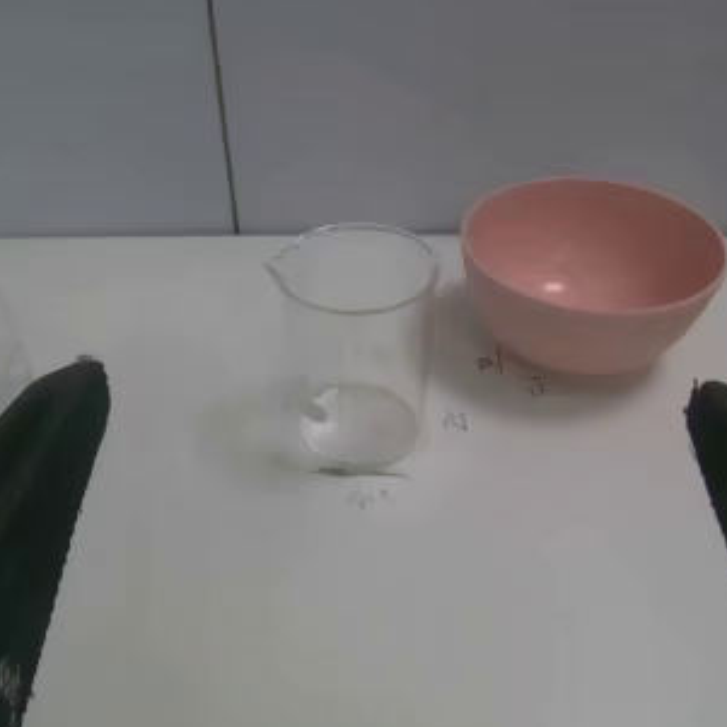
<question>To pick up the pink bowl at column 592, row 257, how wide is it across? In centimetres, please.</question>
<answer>14.0 centimetres</answer>
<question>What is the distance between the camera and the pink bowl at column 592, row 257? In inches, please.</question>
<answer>19.9 inches</answer>
